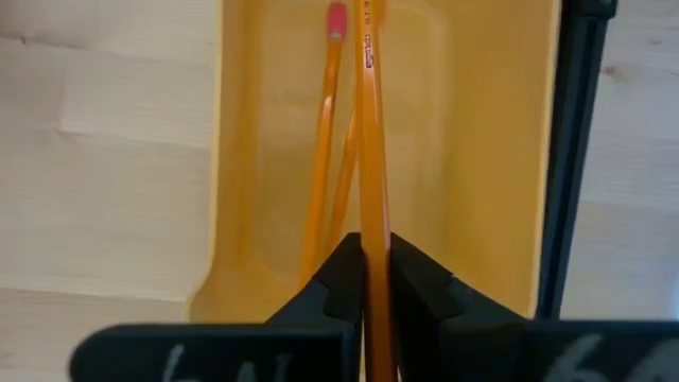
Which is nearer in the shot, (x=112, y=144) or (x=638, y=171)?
(x=112, y=144)

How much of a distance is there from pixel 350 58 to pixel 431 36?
0.164ft

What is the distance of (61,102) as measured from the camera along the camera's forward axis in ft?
0.64

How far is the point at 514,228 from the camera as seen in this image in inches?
6.01

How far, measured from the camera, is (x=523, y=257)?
14.6 centimetres

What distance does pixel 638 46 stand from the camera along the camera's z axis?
8.87 inches

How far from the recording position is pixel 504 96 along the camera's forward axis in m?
0.16

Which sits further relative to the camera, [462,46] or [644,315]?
[644,315]

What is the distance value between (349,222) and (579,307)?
0.565 feet

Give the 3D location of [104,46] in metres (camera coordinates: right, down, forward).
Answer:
(-0.133, -0.082, 0.194)

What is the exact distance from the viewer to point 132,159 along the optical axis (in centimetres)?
19.9

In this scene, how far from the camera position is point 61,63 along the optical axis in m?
0.19

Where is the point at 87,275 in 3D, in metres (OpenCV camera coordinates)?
(-0.148, 0.051, 0.201)

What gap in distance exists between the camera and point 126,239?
20.2 cm

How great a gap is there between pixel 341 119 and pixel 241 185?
0.07 meters

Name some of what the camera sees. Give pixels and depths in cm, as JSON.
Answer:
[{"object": "orange pencil", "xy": [370, 159], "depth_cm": 9.3}, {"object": "yellow-orange bin", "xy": [479, 159], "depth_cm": 17.9}]
